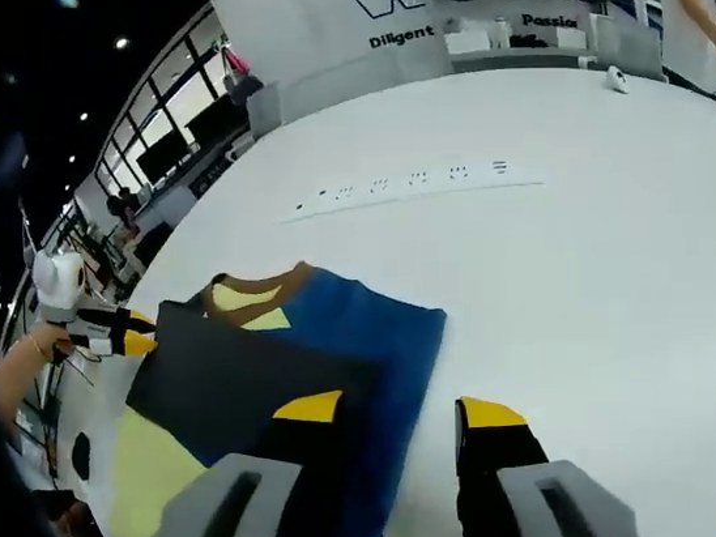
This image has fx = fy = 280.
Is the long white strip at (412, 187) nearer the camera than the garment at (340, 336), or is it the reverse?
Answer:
garment
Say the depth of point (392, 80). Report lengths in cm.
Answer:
73.7
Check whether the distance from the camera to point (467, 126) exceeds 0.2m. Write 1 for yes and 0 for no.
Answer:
1
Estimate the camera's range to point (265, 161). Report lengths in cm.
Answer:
58.6
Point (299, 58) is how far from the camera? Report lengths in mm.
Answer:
1815
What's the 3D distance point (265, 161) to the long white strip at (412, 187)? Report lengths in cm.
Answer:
45.7
